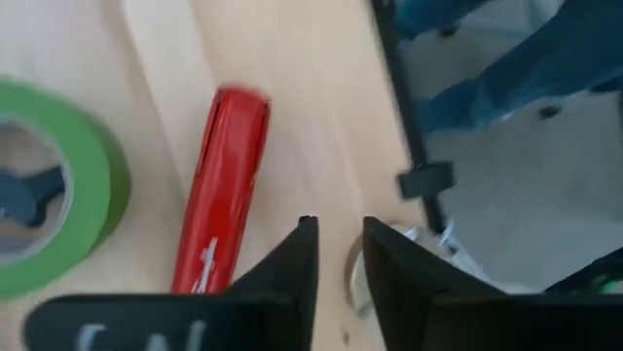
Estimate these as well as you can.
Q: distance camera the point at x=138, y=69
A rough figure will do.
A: roughly 229 millimetres
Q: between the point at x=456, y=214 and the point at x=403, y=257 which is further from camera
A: the point at x=456, y=214
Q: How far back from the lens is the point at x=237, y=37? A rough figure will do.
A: roughly 249 millimetres
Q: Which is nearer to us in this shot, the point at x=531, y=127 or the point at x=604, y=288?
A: the point at x=604, y=288
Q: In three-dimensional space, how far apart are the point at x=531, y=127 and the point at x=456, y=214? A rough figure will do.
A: roughly 455 millimetres
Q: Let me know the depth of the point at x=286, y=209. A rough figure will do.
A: roughly 263 millimetres
